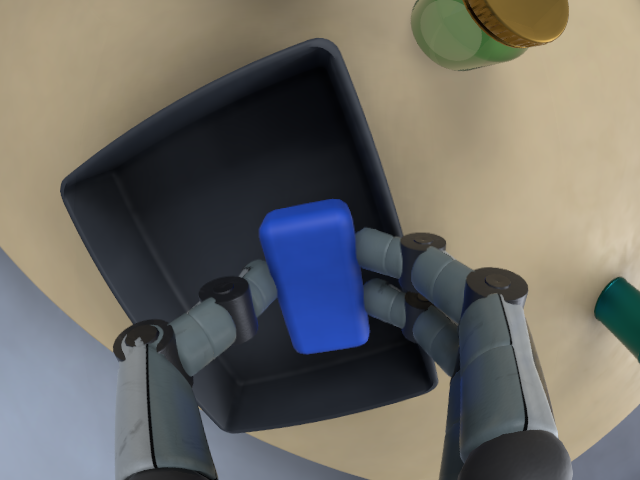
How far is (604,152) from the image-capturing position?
14.7 centimetres

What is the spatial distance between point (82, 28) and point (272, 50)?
0.13 m

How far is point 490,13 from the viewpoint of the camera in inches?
2.76

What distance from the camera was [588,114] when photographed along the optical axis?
0.14 m

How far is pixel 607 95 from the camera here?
13.2 centimetres

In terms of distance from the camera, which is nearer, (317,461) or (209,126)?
(209,126)

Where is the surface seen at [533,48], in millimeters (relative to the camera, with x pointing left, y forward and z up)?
(-123, 127, 110)

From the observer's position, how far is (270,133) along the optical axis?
0.15 meters

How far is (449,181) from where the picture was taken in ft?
0.53

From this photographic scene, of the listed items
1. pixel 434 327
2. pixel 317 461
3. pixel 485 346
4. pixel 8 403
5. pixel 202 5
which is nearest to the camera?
pixel 485 346

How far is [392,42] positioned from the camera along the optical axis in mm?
133

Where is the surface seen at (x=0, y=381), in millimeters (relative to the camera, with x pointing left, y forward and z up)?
(561, 303, -248)

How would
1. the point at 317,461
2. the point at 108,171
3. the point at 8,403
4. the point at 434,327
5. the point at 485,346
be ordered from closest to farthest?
the point at 485,346 → the point at 434,327 → the point at 108,171 → the point at 317,461 → the point at 8,403

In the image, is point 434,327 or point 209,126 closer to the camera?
point 434,327

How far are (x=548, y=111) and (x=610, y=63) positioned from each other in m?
0.08

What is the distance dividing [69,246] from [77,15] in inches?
6.30

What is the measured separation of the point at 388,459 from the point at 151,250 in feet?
0.98

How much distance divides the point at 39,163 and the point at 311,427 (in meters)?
0.30

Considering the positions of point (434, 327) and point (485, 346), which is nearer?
point (485, 346)

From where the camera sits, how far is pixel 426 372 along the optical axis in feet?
0.54

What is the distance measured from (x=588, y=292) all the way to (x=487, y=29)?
8.98 inches

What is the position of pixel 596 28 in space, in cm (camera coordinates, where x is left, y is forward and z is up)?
(-18.2, 11.5, 14.0)

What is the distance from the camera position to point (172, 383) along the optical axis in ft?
0.21
